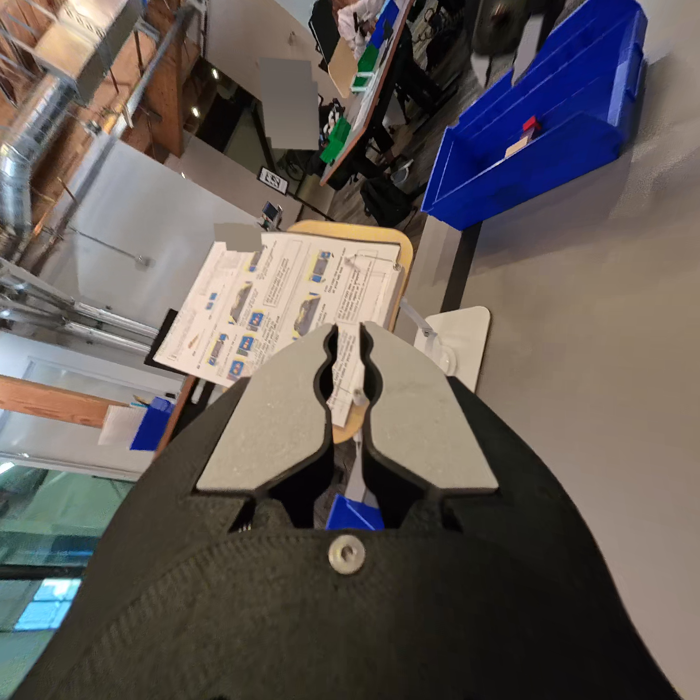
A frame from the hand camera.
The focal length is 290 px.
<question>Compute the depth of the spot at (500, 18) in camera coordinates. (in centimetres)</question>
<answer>Approximately 27.3 cm</answer>
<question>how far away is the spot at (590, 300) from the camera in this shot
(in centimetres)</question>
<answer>Approximately 35.7 cm</answer>
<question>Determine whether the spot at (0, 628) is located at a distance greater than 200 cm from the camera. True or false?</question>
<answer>True</answer>
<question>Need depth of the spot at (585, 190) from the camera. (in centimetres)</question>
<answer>Approximately 41.4 cm</answer>
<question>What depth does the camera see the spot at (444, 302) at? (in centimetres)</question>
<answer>Approximately 58.4 cm</answer>
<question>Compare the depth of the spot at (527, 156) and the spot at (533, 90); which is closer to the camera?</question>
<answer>The spot at (527, 156)</answer>
